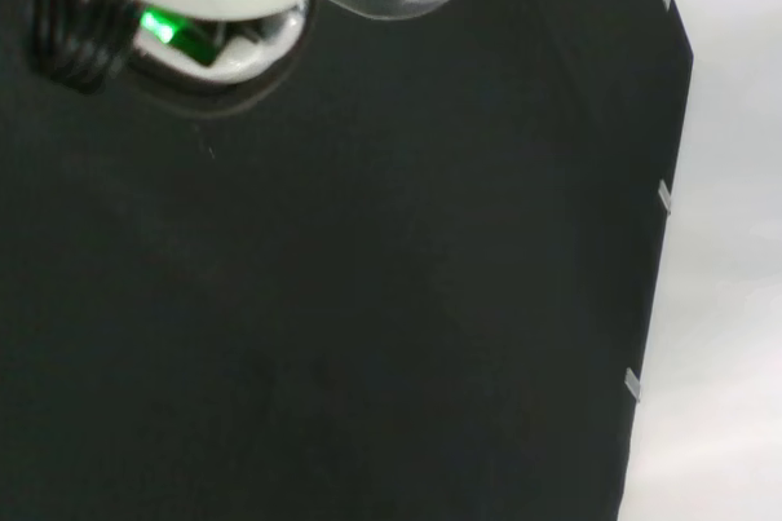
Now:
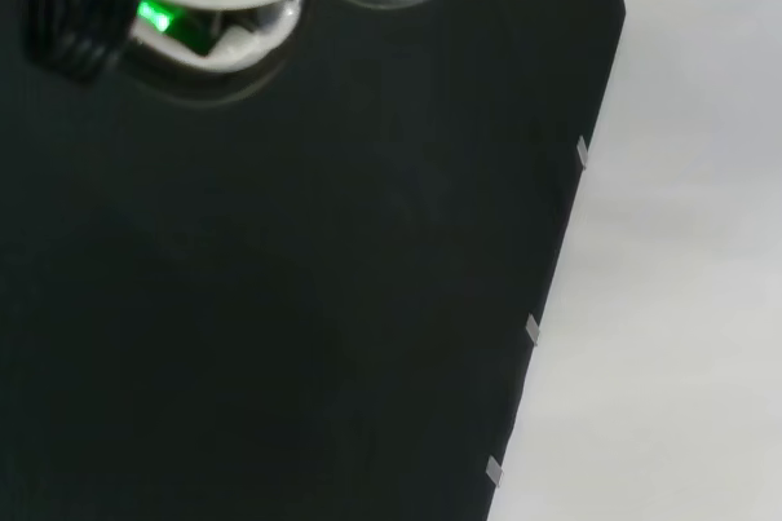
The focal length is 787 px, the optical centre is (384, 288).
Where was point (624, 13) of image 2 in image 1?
[692, 57]
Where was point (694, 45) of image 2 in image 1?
[770, 79]
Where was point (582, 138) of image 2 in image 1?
[663, 182]
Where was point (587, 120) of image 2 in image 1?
[666, 164]
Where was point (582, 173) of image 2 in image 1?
[667, 219]
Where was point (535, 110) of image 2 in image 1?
[609, 157]
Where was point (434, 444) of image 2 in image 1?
[539, 510]
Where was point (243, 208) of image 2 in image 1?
[315, 267]
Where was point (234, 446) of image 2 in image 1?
[323, 515]
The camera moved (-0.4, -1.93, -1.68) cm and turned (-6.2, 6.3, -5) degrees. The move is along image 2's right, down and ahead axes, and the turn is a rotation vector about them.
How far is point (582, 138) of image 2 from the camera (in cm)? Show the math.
Same point in image 1: (663, 182)
Lens distortion: small
Without the rotation = (663, 182) rotated by (6.2, -6.3, 5) degrees = (585, 120)
Disparity in y = 120 - 138 = -18 px
Pixels from centre = 120 - 288 = -168 px
Depth = (focal length · move down - pixels from centre · move ahead) / disparity = (787 · (-1.93) - (-168) · (-1.68)) / (-18) = (-1518.91 - 282.24) / (-18) = -1801.15 / (-18) = 100.1 cm
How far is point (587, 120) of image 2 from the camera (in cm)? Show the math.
Same point in image 1: (666, 164)
Lens distortion: small
Without the rotation = (666, 164) rotated by (6.2, -6.3, 5) degrees = (590, 102)
Disparity in y = 102 - 120 = -18 px
Pixels from centre = 102 - 288 = -186 px
Depth = (focal length · move down - pixels from centre · move ahead) / disparity = (787 · (-1.93) - (-186) · (-1.68)) / (-18) = (-1518.91 - 312.48) / (-18) = -1831.39 / (-18) = 101.7 cm
